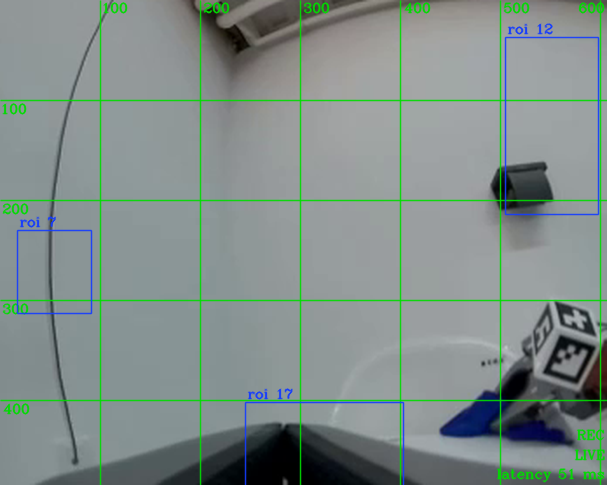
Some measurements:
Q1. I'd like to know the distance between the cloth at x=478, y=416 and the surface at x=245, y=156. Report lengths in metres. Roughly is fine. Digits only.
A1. 1.4

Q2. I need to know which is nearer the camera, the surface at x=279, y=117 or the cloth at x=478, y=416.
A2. cloth at x=478, y=416

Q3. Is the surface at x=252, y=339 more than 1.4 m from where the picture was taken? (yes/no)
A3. no

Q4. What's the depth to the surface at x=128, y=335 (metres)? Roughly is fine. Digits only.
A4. 0.6

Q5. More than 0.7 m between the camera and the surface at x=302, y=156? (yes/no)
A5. yes

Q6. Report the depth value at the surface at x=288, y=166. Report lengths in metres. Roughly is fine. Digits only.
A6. 1.2

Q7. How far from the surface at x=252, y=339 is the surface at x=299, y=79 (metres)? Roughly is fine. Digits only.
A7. 1.4

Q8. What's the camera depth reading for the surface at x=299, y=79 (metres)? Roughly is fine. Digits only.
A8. 1.5

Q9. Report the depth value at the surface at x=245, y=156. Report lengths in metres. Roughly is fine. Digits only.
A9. 1.3

